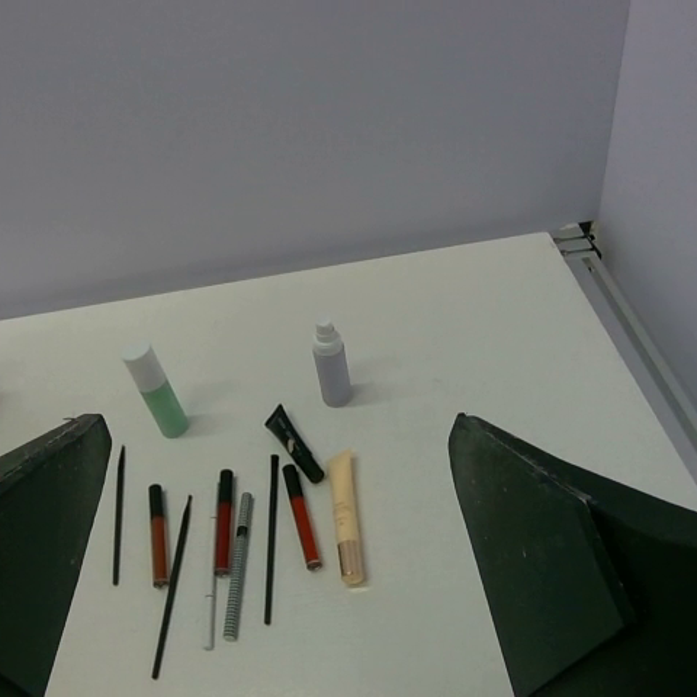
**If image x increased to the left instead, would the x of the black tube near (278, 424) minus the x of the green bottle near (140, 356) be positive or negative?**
negative

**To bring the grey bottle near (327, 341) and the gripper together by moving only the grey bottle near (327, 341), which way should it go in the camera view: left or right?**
left

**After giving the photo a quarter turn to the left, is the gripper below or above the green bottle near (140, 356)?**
above

